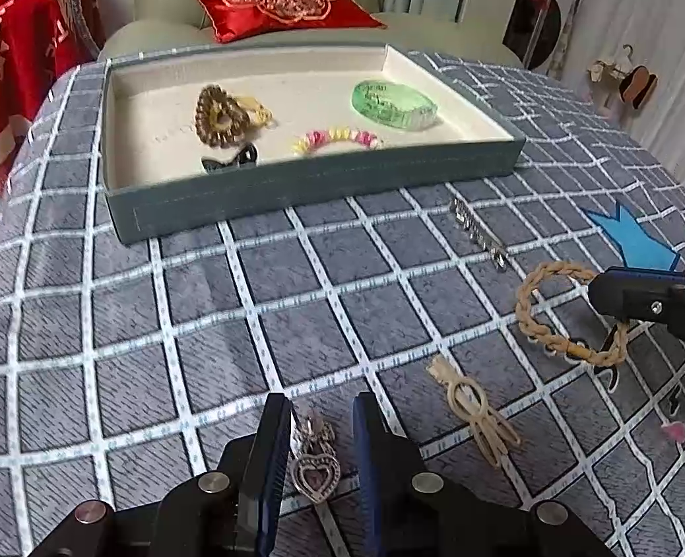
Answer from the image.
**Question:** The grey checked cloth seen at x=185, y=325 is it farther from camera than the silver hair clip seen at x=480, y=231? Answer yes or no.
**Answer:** No

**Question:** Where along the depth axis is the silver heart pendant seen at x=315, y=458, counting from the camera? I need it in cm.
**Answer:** 14.1

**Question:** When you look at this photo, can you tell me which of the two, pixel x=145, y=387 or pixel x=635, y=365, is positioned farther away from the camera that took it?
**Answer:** pixel x=635, y=365

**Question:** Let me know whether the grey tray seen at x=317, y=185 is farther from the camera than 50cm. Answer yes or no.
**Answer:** No

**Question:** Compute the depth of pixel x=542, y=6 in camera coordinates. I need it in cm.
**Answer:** 128.1

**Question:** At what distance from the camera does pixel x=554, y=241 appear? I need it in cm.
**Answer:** 26.0

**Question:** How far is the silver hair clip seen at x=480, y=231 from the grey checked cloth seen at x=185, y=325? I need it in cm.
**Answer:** 18.2

